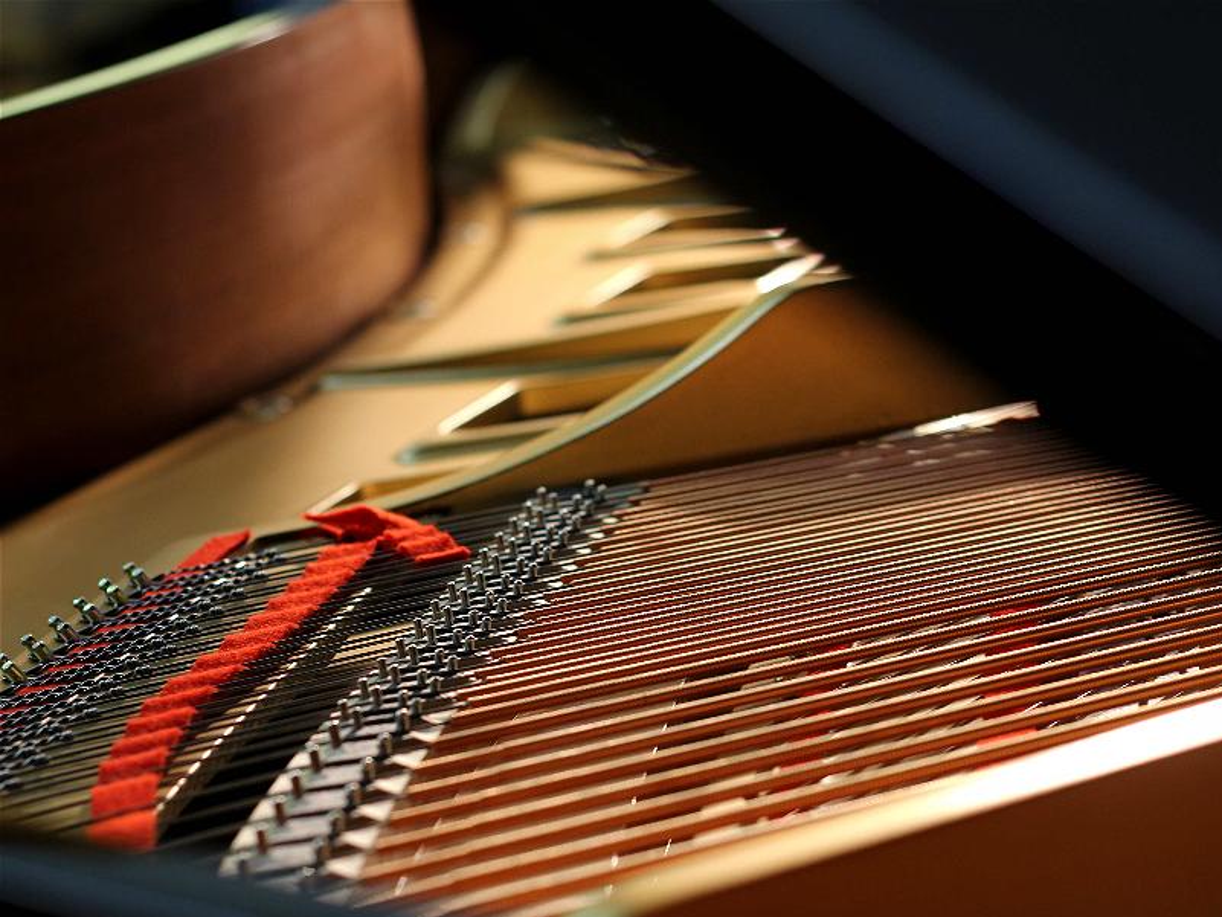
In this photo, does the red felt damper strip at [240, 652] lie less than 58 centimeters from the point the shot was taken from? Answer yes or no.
no
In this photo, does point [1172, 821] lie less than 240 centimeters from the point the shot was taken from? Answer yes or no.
yes
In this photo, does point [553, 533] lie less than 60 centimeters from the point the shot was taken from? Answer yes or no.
no
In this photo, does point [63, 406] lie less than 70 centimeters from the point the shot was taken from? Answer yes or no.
no
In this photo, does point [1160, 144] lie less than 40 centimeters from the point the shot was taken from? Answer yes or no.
no
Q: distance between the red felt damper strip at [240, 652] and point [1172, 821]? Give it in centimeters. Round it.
49
